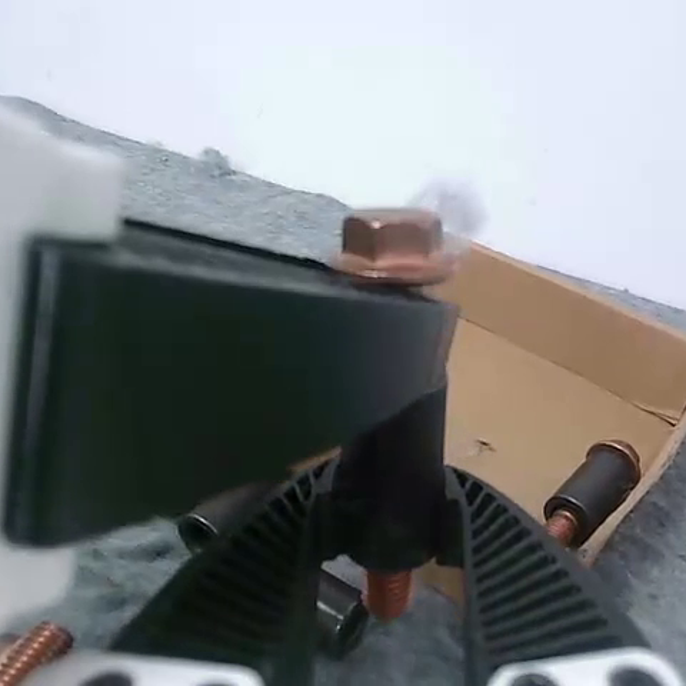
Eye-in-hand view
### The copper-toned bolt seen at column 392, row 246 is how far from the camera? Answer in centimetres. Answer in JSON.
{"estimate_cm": 10.2}

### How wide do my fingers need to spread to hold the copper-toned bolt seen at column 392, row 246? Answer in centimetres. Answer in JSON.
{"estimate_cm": 1.2}

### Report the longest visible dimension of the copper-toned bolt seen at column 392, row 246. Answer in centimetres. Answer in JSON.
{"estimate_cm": 1.7}

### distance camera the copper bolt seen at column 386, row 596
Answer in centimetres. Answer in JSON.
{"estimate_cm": 12.3}

